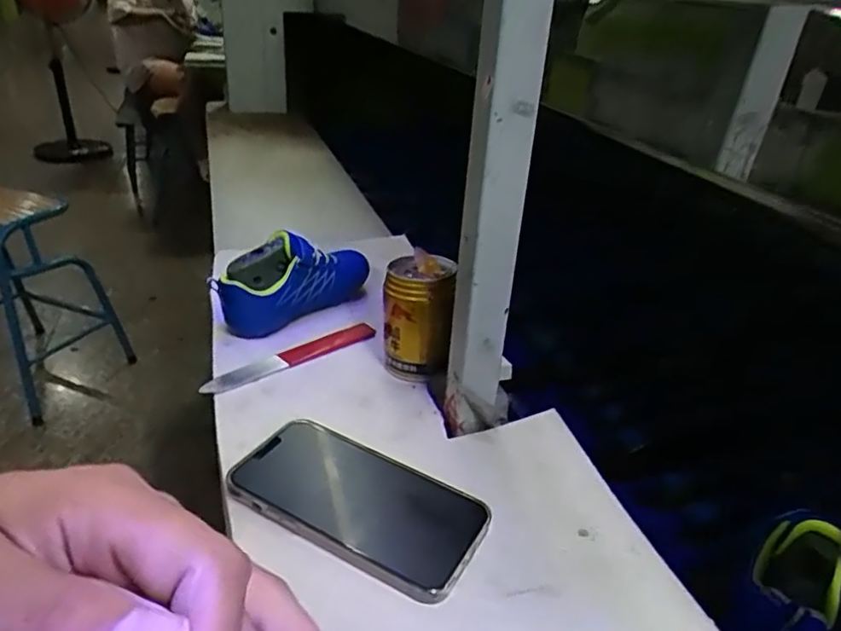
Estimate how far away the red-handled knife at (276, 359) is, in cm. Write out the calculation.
Edges: (199, 393), (372, 327)
True span across the line of sight ~ 16.4 cm
Apparent span = sqrt((372 - 199)**2 + (393 - 327)**2) = 185 px
Focal length ~ 630 px
Distance from the camera = focal length * true span / apparent span = 630 * 16.4 / 185 = 55.8 cm
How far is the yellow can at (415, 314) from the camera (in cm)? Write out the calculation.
Edges: (421, 250), (410, 380)
True span across the line of sight ~ 11.1 cm
Apparent span = sqrt((421 - 410)**2 + (380 - 250)**2) = 130 px
Distance from the camera = focal length * true span / apparent span = 630 * 11.1 / 130 = 53.8 cm
